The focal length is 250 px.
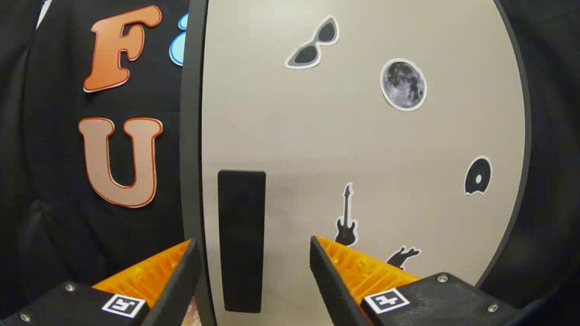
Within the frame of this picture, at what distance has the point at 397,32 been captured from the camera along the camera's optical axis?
0.567ft

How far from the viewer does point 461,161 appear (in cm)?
19.6

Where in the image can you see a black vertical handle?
(241, 239)

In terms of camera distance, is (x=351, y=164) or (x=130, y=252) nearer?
(x=351, y=164)

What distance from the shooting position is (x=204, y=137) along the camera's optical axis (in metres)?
0.172

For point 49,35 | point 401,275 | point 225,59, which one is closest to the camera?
point 401,275

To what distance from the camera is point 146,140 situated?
1.916ft

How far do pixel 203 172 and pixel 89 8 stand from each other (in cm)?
93.7

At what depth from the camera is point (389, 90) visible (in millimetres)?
179

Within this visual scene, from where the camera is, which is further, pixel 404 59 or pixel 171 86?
pixel 171 86

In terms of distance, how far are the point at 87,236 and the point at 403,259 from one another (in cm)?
96.4

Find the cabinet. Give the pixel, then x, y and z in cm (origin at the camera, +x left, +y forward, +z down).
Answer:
(357, 153), at (-5.1, 18.3, -0.7)

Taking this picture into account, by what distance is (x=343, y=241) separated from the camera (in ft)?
0.634

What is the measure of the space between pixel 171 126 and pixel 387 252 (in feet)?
1.932

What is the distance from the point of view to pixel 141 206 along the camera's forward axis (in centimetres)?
62.5

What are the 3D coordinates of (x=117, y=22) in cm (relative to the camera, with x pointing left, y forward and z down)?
(53.5, 52.3, -49.2)

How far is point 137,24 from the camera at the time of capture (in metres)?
0.542

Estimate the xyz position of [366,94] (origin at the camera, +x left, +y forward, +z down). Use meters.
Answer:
(-0.060, 0.177, -0.057)

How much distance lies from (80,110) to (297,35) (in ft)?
2.567
